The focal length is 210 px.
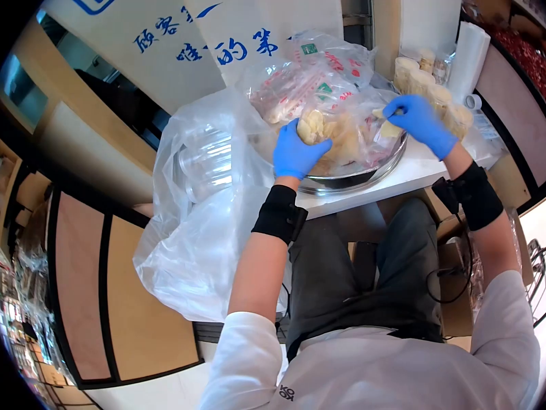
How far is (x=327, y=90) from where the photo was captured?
570 mm

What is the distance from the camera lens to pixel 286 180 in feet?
1.244

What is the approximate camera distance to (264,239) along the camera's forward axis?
0.338m

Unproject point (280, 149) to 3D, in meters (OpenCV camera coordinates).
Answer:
(0.014, -0.114, 0.417)

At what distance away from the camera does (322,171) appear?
525mm

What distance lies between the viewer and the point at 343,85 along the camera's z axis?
1.882ft

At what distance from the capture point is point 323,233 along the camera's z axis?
530 millimetres

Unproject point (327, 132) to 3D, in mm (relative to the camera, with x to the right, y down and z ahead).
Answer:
(108, -146, 392)

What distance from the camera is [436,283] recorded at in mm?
378

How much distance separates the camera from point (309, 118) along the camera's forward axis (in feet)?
1.279

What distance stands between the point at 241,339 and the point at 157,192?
1.291ft

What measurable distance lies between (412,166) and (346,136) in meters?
0.189

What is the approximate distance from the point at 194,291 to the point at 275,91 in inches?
22.43

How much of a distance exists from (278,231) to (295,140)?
0.611 ft

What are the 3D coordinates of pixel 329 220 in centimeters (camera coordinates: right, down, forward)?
(14.7, 4.1, 53.6)

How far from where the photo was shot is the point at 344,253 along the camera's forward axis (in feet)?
1.732

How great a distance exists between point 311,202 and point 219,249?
25.2 centimetres

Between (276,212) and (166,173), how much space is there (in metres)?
0.294
